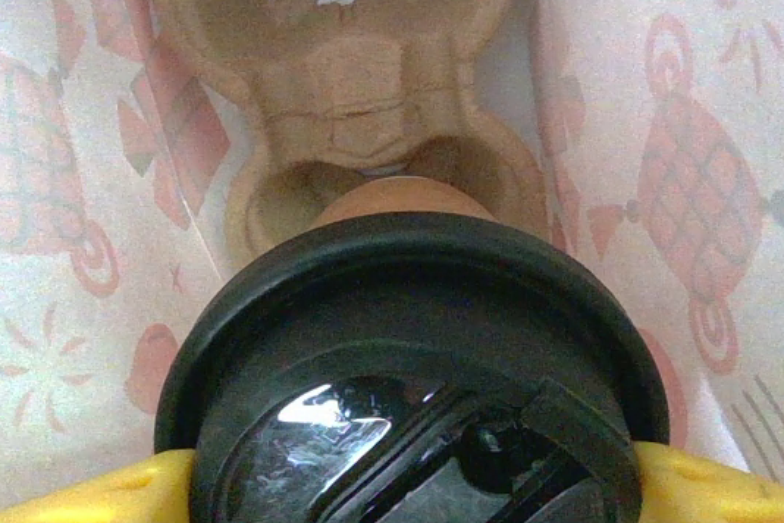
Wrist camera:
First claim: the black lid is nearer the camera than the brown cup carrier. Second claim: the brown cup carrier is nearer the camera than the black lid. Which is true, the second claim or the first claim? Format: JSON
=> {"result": "the first claim"}
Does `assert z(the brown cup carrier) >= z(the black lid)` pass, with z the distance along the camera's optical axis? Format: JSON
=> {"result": "yes"}
